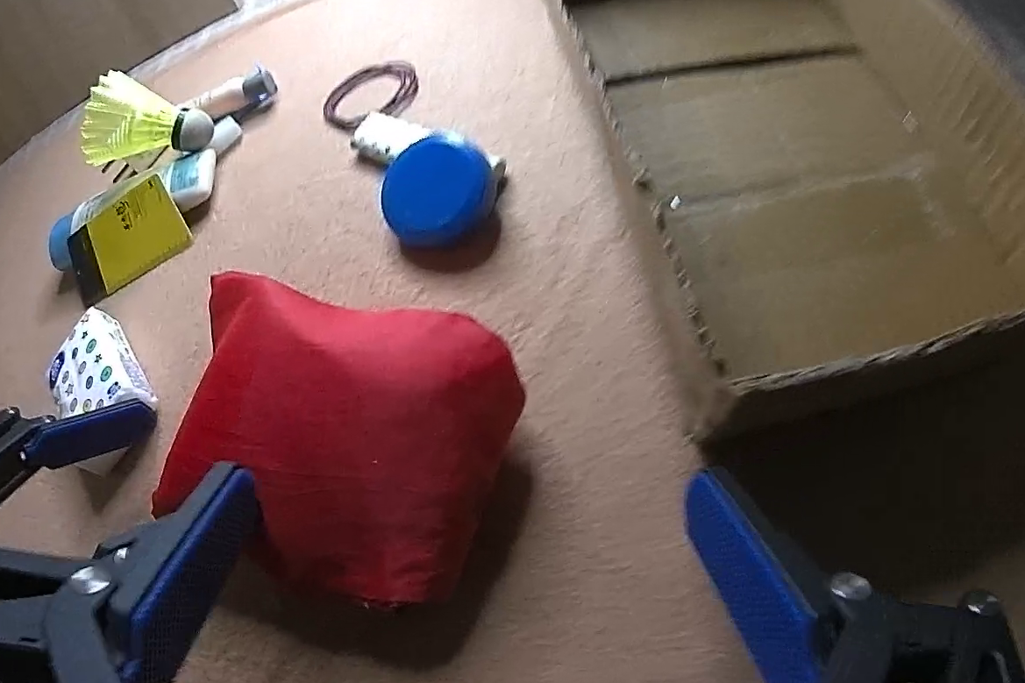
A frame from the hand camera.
**Question:** If x increases rightward in the image, is the image x of the yellow shuttlecock minus the image x of the blue cap near <438, 188> negative or positive?
**Answer:** Negative.

**Question:** If this photo were printed on thin paper and viewed through the back against a light, would the blue cap near <438, 188> appear to the left or right of the yellow shuttlecock?
**Answer:** Left.

**Question:** With x increasing rightward, is the step dx from the image centre to the cardboard box near <857, 199> positive?
**Answer:** Yes.

